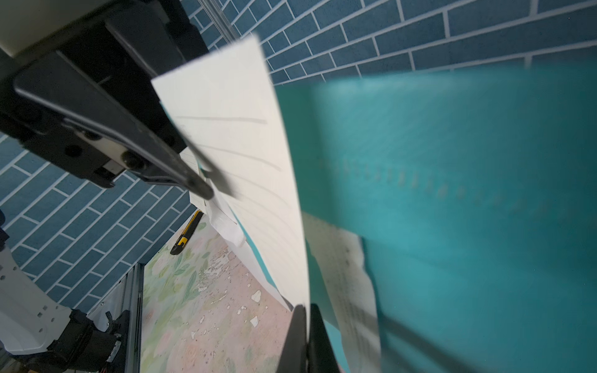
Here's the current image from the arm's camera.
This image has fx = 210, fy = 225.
- closer to viewer the surface at [372, 131] vs the surface at [105, 260]: the surface at [372, 131]
- estimated depth of the surface at [134, 214]: 27.5 inches
- the surface at [58, 348] camera range: 15.2 inches
- depth reading for the surface at [221, 80]: 2.2 inches
- the surface at [290, 22] camera distance: 20.3 inches
- depth of the surface at [97, 92]: 3.2 inches
